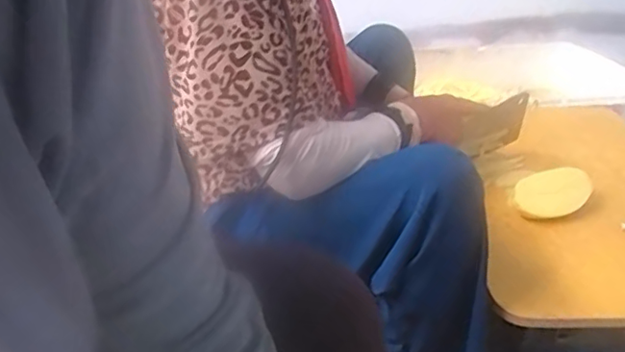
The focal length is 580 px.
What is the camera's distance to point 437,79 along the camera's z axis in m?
1.546

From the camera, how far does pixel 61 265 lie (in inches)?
7.65

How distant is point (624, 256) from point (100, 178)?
2.240 ft

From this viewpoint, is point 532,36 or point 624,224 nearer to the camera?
point 624,224

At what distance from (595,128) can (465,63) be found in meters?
0.535

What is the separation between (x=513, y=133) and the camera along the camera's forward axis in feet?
3.003

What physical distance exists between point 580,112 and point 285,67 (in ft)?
2.339

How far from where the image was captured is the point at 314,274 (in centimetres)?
37.6

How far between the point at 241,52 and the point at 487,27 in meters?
1.178

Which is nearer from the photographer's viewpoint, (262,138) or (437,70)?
(262,138)

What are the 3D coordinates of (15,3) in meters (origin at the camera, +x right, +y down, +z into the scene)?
(-0.089, -0.052, 0.173)

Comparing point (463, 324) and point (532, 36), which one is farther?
point (532, 36)

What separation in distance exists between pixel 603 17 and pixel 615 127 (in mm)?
672

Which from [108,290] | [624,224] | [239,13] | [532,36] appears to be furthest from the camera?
[532,36]

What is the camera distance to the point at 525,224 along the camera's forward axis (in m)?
0.759

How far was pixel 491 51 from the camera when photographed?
149.9 cm

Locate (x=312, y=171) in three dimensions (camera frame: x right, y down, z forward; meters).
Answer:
(0.000, -0.004, 0.590)

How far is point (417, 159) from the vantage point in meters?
0.576

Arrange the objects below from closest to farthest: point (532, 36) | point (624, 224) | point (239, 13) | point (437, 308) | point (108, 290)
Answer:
point (108, 290), point (239, 13), point (437, 308), point (624, 224), point (532, 36)

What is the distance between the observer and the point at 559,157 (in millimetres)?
965

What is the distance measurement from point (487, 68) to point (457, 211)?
1063 millimetres

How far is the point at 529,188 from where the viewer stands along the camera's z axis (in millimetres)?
782

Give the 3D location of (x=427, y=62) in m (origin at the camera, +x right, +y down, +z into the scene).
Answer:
(0.305, -0.300, 1.540)
